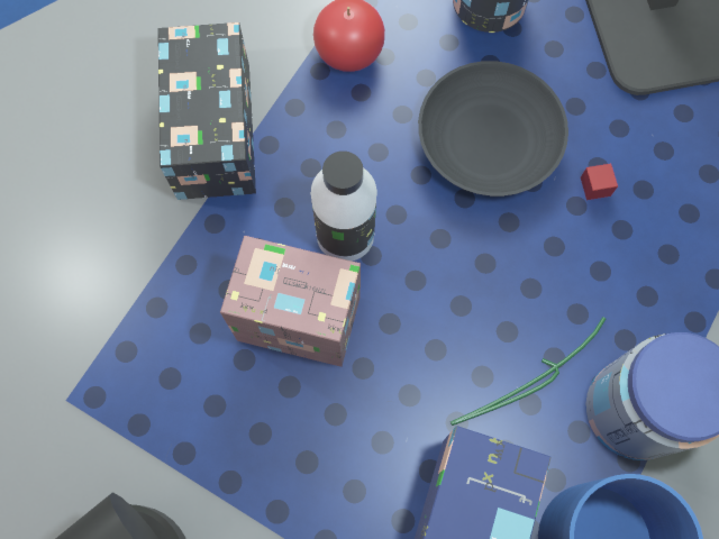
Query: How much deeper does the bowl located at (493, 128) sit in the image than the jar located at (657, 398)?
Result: approximately 19.1 cm
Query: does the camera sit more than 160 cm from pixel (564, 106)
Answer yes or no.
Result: no
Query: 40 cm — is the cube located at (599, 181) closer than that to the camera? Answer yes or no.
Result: no
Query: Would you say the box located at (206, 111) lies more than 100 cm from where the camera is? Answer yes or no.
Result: no
